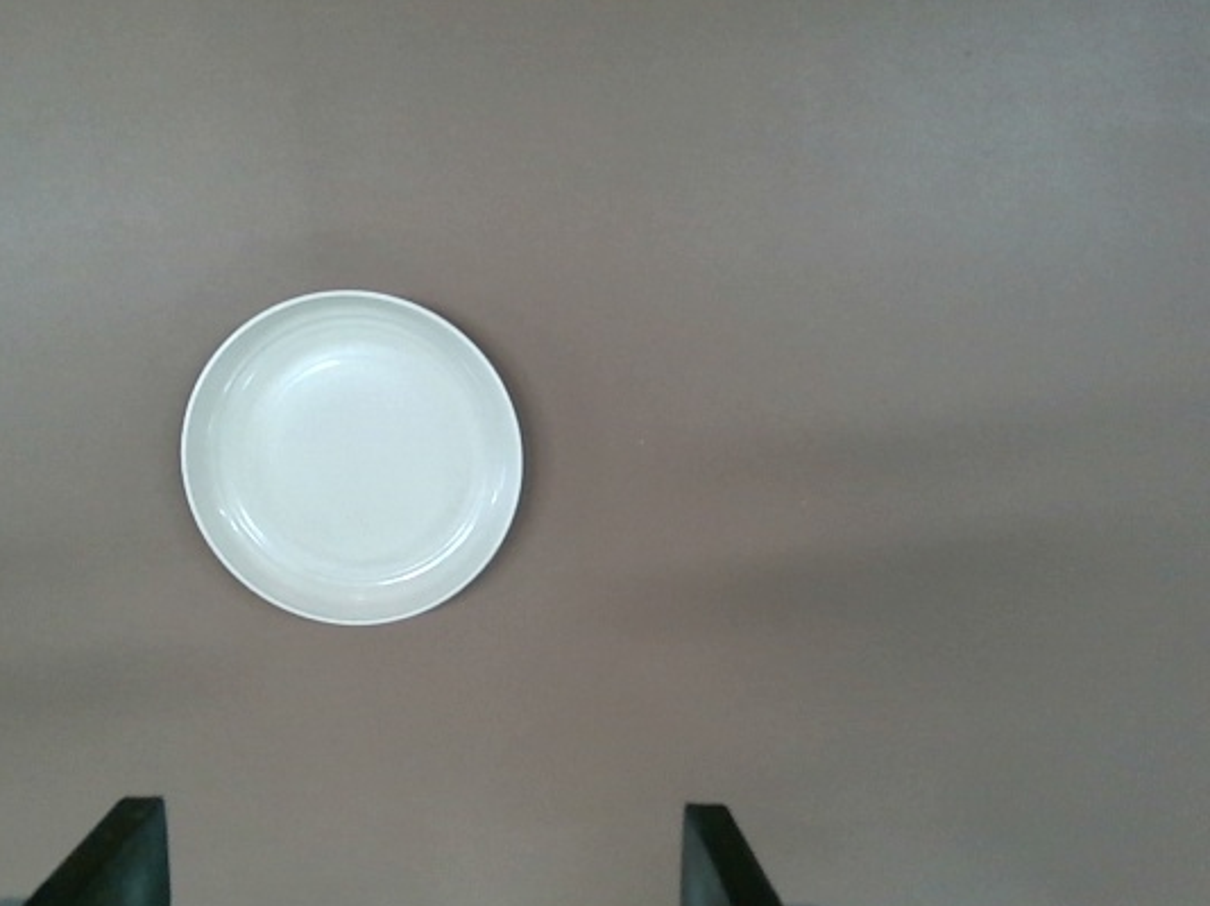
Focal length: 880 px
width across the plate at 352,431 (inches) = 7.9
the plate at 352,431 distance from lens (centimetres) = 52.9
